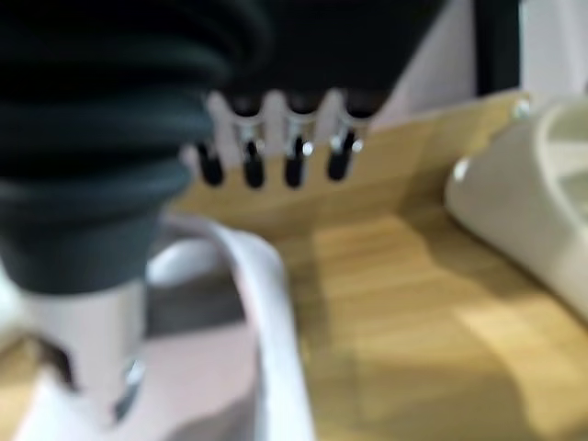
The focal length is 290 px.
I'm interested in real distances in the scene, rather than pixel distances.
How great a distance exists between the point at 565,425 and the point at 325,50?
17.4 centimetres

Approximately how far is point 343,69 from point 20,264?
8.6 centimetres

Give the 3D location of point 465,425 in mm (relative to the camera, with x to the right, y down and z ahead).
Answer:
(81, 84, 127)

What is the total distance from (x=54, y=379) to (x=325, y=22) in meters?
0.113

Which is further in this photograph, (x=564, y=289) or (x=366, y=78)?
(x=564, y=289)

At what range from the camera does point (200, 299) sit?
18.1 cm

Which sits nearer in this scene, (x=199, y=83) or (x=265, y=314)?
(x=199, y=83)

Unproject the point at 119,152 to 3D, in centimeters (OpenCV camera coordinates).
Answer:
(-2.7, -1.4, 5.0)

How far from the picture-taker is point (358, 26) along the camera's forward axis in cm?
6.4

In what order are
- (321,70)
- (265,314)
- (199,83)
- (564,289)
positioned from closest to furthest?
(199,83) → (321,70) → (265,314) → (564,289)

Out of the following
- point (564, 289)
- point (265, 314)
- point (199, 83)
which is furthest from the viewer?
point (564, 289)

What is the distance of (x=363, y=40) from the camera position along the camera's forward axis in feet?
0.224

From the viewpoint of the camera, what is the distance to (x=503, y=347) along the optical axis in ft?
0.475

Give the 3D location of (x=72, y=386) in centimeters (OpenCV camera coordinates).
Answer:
(-5.9, 4.3, 8.2)

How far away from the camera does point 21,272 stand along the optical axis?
0.058m

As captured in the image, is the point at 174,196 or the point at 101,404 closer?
the point at 174,196

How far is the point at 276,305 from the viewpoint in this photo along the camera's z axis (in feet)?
0.400

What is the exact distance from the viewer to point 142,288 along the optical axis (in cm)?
7.8

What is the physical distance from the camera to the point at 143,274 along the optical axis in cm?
7.5

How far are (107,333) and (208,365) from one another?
89 mm

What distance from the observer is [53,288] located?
0.061 meters

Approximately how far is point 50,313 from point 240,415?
0.338 ft
